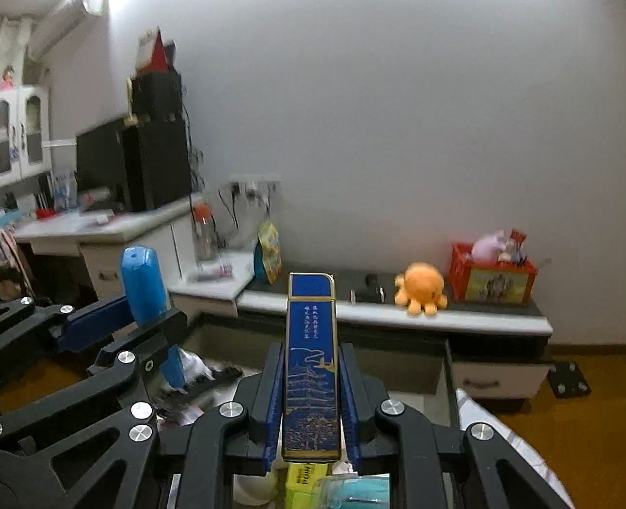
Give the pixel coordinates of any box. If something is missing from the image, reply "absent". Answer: (x=312, y=372)
